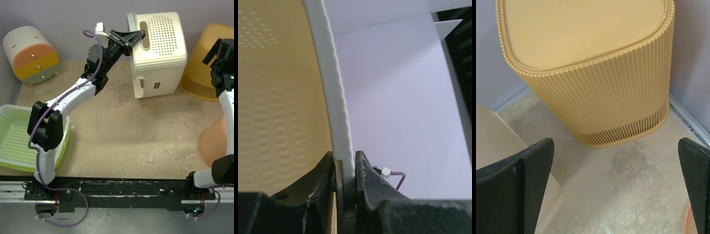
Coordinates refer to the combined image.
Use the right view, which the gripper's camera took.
<question>is the gripper right of the bin at <603, 73></question>
<answer>yep</answer>
<question>Still short of the bin at <603, 73> after the jaws advance 19 cm straight ahead?</question>
<answer>nope</answer>
